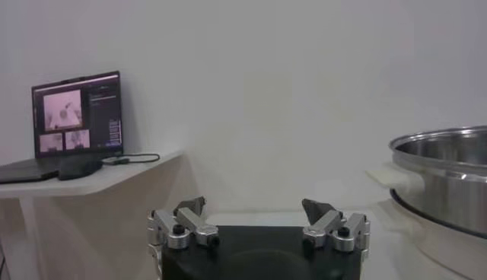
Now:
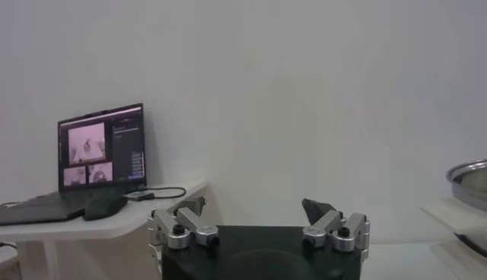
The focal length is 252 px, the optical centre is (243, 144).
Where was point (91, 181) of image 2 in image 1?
[68, 147]
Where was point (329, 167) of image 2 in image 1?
[298, 139]
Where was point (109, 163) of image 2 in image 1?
[86, 131]
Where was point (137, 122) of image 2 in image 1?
[114, 90]
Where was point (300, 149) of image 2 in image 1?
[272, 122]
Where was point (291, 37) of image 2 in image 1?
[269, 11]
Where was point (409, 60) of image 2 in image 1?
[378, 40]
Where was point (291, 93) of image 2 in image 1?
[266, 67]
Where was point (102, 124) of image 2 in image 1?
[78, 91]
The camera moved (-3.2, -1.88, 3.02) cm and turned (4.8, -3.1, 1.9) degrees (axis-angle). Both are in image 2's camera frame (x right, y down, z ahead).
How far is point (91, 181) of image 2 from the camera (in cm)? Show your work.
Same point in image 1: (68, 147)
Lens distortion: small
Without the rotation = (68, 147) rotated by (-4.8, 3.1, -1.9) degrees = (87, 173)
Shift in y = 173 - 181 = -8 px, too small to triangulate
Depth by eye ≈ 76.6 cm
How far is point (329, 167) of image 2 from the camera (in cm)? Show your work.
Same point in image 1: (298, 139)
Lens distortion: small
Without the rotation = (298, 139) rotated by (-4.8, 3.1, -1.9) degrees = (313, 158)
Shift in x = 313 - 329 = -16 px
Pixels from centre = 313 - 243 = 70 px
Depth = (focal length × move right - pixels from centre × move ahead) / shift = (252 × (-3.2) - 70 × 3.02) / (-16) = (-806.4 - 211.4) / (-16) = -1017.8 / (-16) = 63.6 cm
